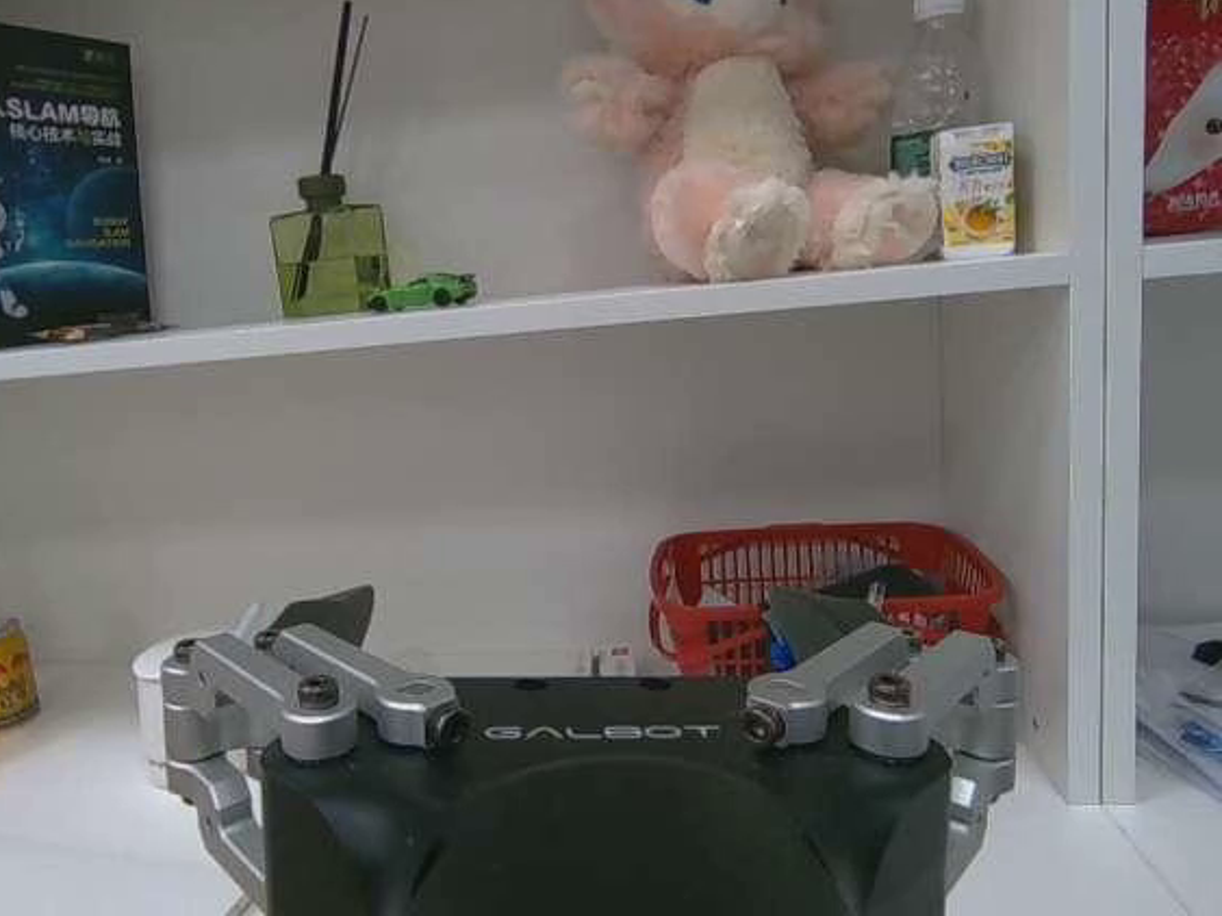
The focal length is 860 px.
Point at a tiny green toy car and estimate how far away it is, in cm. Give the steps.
Position in the image: (424, 289)
Endpoints: (369, 298), (477, 286)
Span in the image = sqrt((477 - 369)^2 + (298 - 286)^2) = 109 px
Actual span ≈ 3.2 cm
Distance from the camera = focal length * actual span / span in the image = 860 * 3.2 / 109 = 25.2 cm
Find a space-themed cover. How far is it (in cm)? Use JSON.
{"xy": [18, 168], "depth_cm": 27.3}
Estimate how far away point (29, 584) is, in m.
0.36
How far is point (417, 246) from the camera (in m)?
0.30
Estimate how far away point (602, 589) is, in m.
0.32
